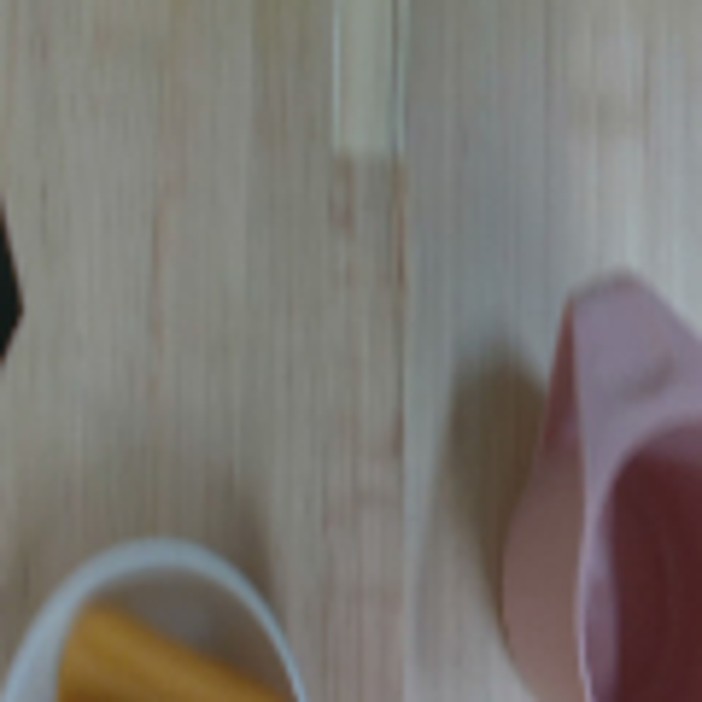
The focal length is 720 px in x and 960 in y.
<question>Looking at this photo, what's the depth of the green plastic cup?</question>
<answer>I can't find the green plastic cup in this picture.</answer>
